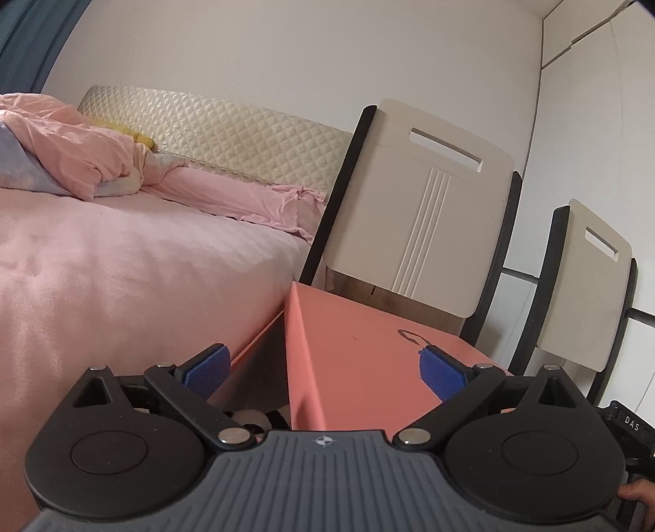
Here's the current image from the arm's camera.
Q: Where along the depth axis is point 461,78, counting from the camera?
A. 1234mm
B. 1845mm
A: A
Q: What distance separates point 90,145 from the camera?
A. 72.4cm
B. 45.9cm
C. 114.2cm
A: B
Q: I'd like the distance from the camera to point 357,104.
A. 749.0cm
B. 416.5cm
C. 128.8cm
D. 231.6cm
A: C
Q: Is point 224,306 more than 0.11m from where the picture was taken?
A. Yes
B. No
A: A
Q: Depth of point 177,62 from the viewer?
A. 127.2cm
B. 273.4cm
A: A
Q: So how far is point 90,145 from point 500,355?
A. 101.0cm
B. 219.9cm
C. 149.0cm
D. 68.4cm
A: C
